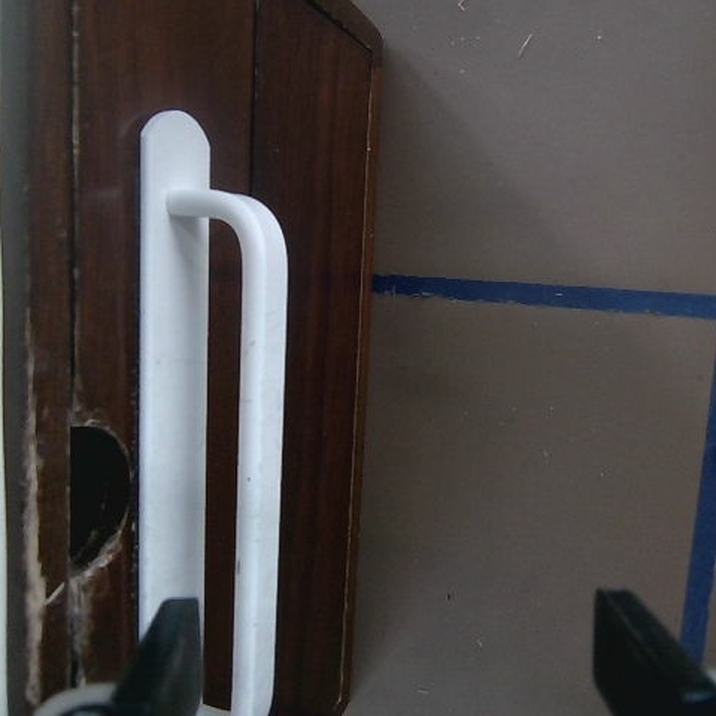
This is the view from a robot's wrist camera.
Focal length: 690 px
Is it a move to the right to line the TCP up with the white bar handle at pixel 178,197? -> Nope.
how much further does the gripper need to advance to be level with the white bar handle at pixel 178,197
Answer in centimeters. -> 3.3
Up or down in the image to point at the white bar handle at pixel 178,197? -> up
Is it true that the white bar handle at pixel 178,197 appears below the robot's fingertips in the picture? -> Nope.
